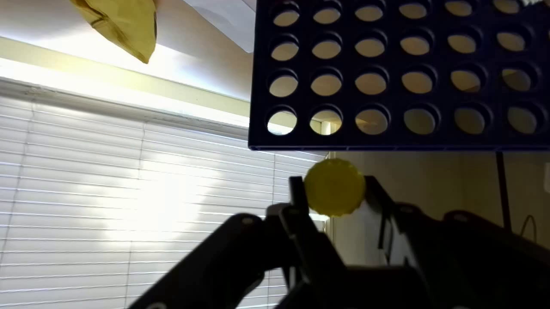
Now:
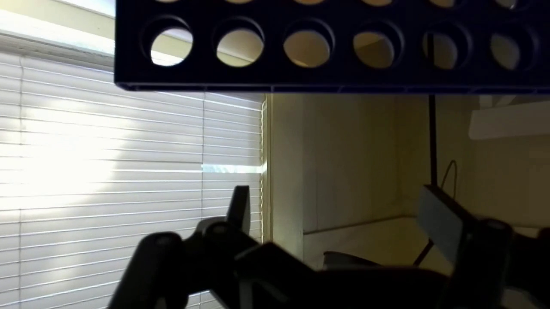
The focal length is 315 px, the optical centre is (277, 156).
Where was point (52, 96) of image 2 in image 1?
[161, 151]
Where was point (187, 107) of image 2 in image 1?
[260, 160]
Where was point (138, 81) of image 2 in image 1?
[261, 145]
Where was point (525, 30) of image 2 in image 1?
[536, 105]
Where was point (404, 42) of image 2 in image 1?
[441, 116]
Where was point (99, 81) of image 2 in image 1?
[194, 140]
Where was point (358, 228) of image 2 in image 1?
hidden
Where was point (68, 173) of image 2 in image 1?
[167, 213]
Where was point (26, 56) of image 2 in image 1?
[147, 122]
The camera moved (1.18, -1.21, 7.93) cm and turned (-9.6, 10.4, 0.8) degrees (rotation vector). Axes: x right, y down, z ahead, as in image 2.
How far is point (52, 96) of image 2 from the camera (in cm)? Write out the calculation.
In image 1: (161, 151)
Lens distortion: small
With the camera's turn undone = (161, 151) rotated by (9.6, -10.4, -0.8) degrees = (87, 97)
Shift in x = 87 - 52 = 35 px
Pixels from centre = 87 - 277 = -190 px
Depth = (focal length * move right - pixels from centre * move ahead) / shift = (315 * 1.18 - (-190) * 7.93) / 35 = (371.7 - (-1506.7)) / 35 = 1878.4 / 35 = 53.7 cm
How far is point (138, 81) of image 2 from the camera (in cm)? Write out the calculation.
In image 1: (261, 145)
Lens distortion: small
With the camera's turn undone = (261, 145) rotated by (9.6, -10.4, -0.8) degrees = (201, 91)
Shift in x = 201 - 138 = 63 px
Pixels from centre = 201 - 277 = -76 px
Depth = (focal length * move right - pixels from centre * move ahead) / shift = (315 * 1.18 - (-76) * 7.93) / 63 = (371.7 - (-602.68)) / 63 = 974.38 / 63 = 15.5 cm
